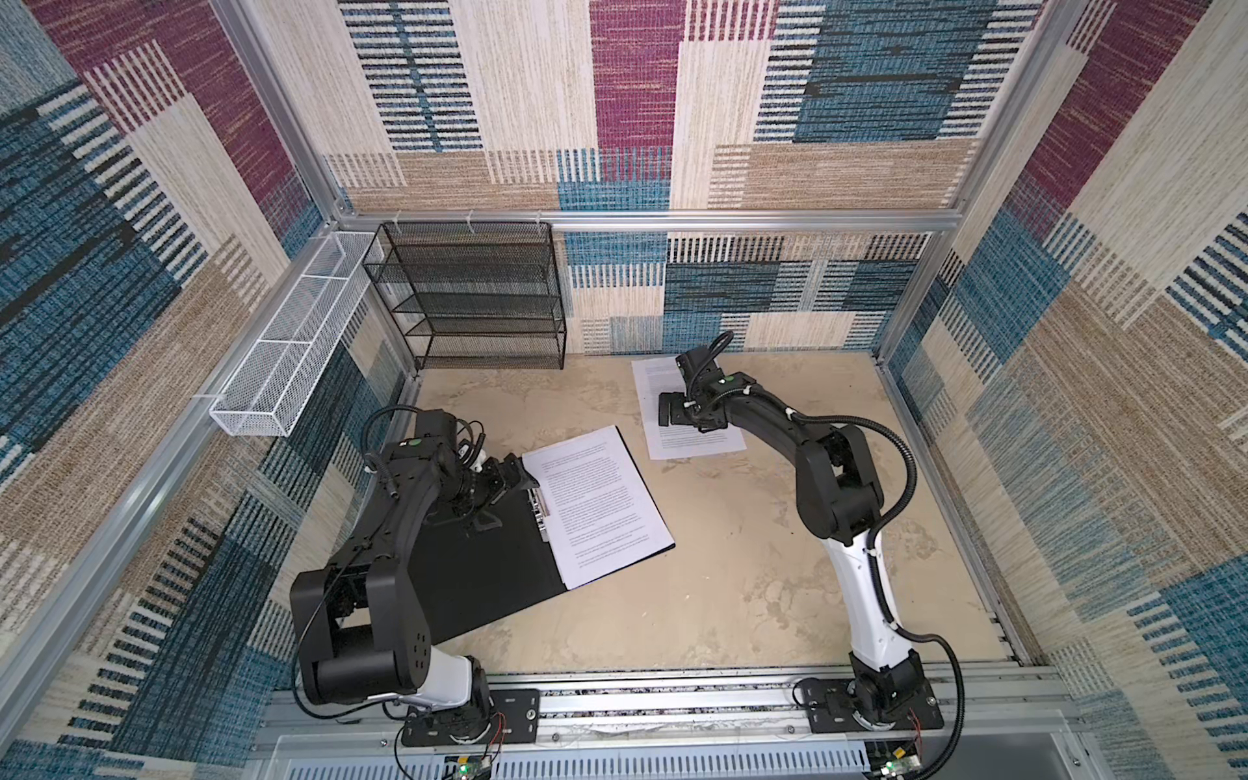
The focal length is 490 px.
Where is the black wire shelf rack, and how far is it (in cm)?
(463, 295), 112.3 cm
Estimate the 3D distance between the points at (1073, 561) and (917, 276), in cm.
61.3
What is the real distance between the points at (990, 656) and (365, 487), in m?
1.214
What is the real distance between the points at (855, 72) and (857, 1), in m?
0.095
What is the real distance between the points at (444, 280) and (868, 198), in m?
0.894
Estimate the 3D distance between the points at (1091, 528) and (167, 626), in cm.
124.3
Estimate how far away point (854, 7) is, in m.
0.722
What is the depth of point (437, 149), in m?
0.864
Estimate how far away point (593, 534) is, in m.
0.936
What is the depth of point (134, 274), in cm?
56.9
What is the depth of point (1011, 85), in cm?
80.6
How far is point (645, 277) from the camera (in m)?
1.098
